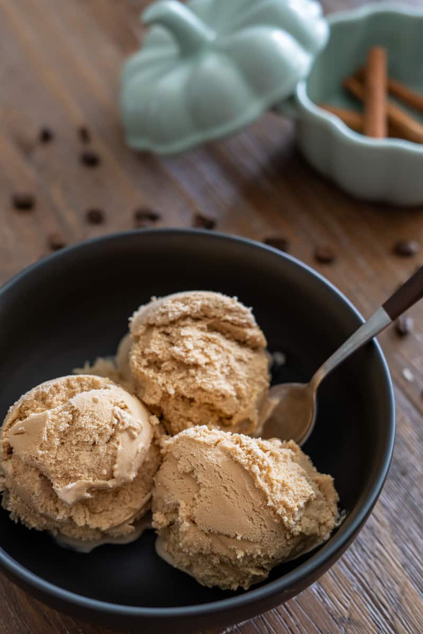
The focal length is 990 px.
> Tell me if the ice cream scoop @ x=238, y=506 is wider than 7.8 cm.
no
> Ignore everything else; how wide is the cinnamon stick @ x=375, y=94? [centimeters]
1.0
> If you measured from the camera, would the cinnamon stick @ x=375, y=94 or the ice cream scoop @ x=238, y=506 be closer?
ice cream scoop
